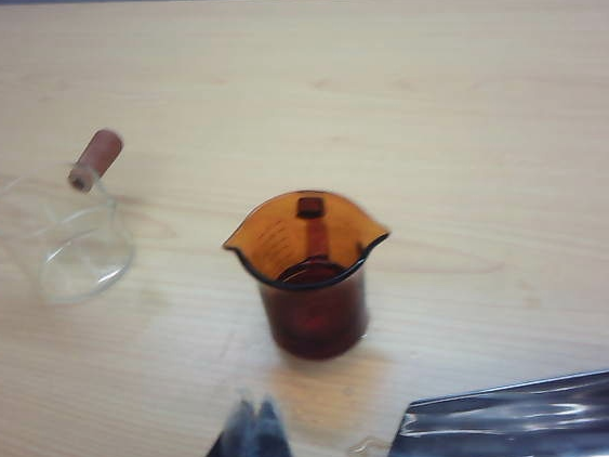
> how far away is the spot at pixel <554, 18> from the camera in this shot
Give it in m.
Roughly 0.463 m.
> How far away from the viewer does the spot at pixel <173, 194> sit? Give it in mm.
About 338 mm from the camera.
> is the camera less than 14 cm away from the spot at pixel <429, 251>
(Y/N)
N
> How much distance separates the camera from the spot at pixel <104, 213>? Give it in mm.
It's 330 mm away.
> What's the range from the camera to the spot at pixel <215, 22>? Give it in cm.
Approximately 54.3 cm.
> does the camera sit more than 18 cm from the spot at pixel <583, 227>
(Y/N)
Y
